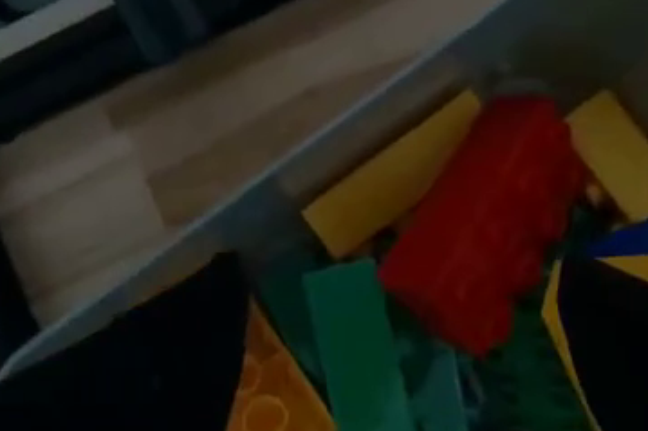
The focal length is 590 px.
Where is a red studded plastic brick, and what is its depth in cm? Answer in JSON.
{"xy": [466, 255], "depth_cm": 13.9}
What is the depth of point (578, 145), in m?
0.174
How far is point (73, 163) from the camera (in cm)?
22.0
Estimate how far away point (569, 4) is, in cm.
14.9
